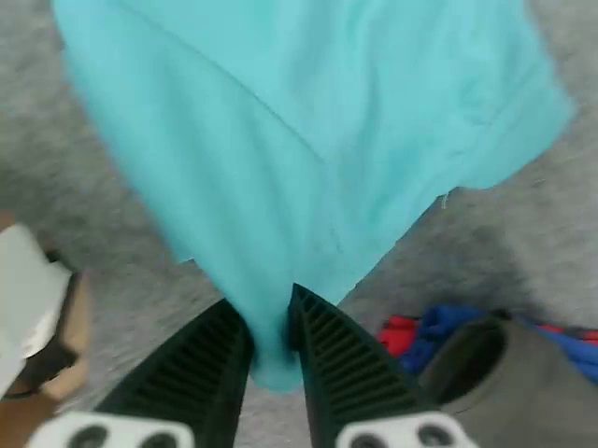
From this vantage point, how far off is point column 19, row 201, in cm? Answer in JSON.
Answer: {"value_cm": 21.0}
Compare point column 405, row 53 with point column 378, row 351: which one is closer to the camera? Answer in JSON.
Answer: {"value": "point column 378, row 351"}
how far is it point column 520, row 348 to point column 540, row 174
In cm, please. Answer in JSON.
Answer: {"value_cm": 9.8}
